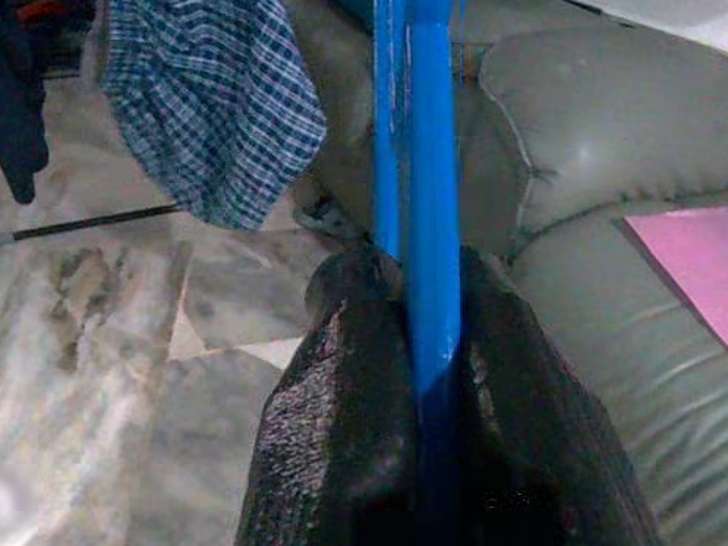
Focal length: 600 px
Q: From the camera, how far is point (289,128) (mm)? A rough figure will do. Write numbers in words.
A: Five hundred eighty-eight millimetres.
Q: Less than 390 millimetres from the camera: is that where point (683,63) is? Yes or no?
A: No.
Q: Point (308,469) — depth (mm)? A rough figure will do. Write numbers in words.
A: Fifty-six millimetres.
